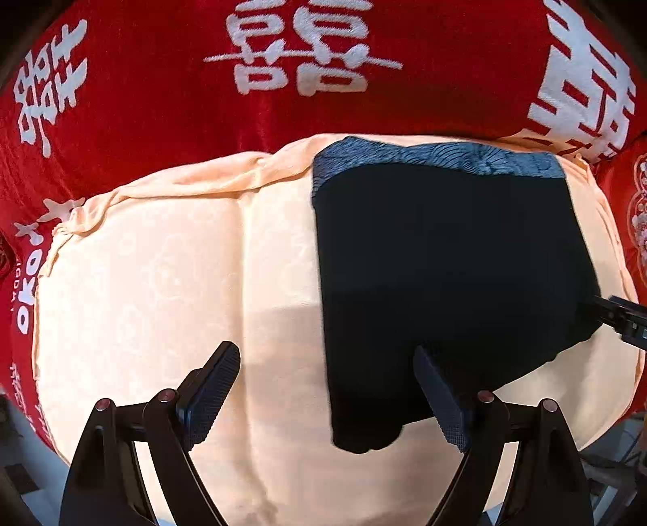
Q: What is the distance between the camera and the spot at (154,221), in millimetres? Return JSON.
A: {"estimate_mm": 254}
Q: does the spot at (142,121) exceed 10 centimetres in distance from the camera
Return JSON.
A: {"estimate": true}
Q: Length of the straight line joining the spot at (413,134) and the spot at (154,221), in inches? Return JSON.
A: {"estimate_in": 13.3}
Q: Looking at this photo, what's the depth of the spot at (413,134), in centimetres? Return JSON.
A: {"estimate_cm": 25.6}
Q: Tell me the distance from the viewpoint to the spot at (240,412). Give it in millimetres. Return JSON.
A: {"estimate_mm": 210}
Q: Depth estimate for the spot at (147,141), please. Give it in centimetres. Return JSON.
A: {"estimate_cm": 21.0}
